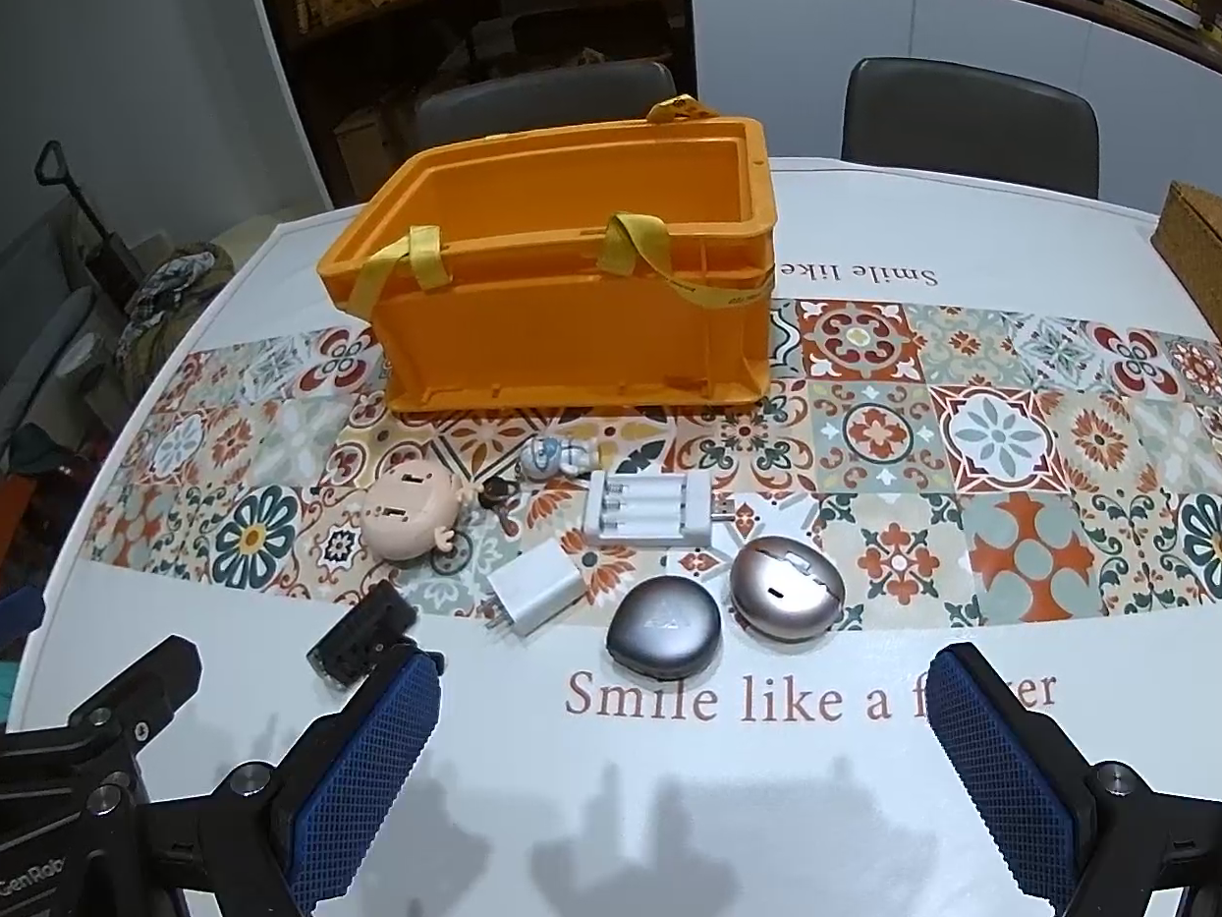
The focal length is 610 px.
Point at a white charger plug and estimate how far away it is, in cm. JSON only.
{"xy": [536, 591], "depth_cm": 32.1}
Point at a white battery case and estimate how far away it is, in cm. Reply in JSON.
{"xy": [651, 509], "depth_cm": 36.9}
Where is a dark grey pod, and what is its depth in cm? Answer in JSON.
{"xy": [664, 627], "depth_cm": 30.3}
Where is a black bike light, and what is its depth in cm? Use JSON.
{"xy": [364, 635], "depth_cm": 30.5}
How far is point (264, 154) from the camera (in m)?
1.27
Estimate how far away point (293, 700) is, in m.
0.31
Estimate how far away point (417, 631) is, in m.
0.34
